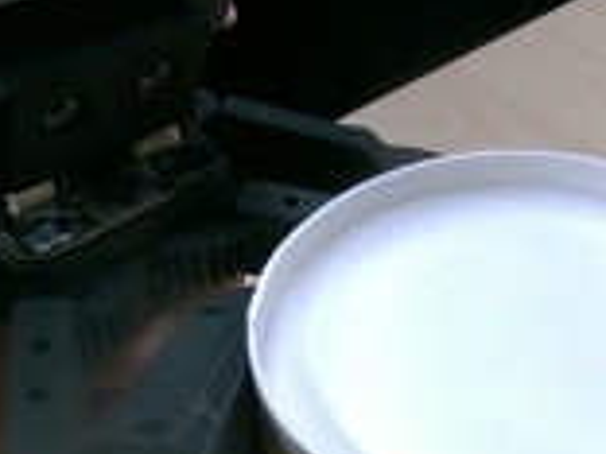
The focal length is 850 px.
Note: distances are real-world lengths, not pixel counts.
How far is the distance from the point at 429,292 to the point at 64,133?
0.308 feet

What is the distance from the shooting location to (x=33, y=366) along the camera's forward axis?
0.472 feet

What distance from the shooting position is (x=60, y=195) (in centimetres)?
16.9

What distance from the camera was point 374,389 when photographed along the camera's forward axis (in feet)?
0.26

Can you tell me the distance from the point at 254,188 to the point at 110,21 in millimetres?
46

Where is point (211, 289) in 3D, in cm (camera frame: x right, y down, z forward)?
(-1.8, 1.3, 18.2)

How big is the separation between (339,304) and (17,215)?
95mm

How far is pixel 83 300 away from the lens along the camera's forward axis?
16.1 centimetres

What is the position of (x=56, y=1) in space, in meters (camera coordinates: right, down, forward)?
(-0.040, -0.037, 0.153)

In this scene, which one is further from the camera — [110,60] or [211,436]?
[110,60]

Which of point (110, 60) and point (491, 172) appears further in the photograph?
point (110, 60)

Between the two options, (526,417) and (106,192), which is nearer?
(526,417)

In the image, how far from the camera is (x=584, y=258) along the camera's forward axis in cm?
8.7

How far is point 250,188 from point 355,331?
0.10m

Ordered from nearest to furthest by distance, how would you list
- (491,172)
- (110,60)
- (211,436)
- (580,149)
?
(211,436), (491,172), (110,60), (580,149)

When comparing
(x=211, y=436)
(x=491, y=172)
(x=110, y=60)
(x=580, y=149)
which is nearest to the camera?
(x=211, y=436)

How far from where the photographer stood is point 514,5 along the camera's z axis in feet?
2.88

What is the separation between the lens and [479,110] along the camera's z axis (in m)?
0.46

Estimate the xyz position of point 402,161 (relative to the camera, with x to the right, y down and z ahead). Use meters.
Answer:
(0.023, -0.015, 0.193)

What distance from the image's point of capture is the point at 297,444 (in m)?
0.07

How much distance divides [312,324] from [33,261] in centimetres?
8.8

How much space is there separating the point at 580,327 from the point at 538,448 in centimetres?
1.5

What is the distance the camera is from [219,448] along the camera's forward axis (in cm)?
7.3
